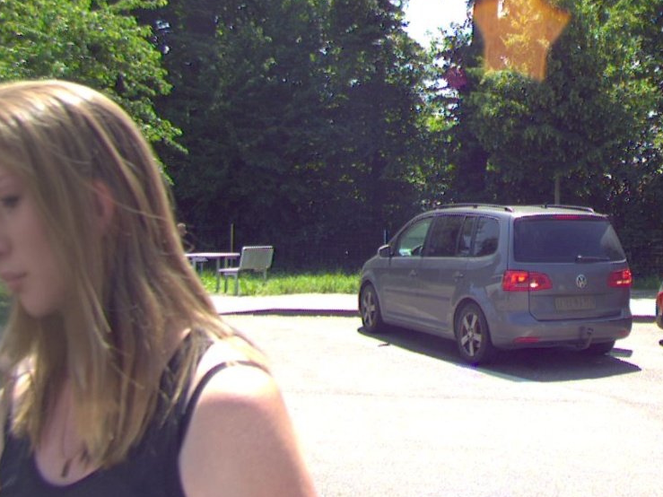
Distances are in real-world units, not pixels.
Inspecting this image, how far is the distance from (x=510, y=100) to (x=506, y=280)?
9.96 metres

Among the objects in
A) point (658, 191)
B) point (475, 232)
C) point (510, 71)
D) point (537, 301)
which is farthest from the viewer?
point (658, 191)

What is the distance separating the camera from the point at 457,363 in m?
8.98

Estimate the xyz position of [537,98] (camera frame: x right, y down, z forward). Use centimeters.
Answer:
(420, -289, 1733)

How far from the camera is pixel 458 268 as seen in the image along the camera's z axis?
9406mm

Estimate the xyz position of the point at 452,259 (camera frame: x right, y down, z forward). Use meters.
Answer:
(1.36, 0.12, 9.55)

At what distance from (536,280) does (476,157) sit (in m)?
18.7

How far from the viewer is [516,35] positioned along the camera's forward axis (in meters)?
18.1

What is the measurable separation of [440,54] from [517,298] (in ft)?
61.6

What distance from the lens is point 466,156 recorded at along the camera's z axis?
26150 mm

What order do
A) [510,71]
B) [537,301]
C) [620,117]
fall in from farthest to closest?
[510,71]
[620,117]
[537,301]

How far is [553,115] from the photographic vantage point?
1747 centimetres

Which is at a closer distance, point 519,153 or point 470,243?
point 470,243

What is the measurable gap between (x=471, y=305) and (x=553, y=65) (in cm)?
978

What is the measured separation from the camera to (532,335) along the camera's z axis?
28.0 feet

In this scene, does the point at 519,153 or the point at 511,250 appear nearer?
the point at 511,250

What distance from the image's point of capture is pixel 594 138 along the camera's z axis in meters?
18.7

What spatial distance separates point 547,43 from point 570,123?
2.09m

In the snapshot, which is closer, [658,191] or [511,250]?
[511,250]

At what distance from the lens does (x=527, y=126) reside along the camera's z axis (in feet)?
57.9

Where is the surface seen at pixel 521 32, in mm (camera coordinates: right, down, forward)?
(4065, -4360, 18212)

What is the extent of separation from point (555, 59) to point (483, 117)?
7.38 feet

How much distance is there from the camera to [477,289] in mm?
9053
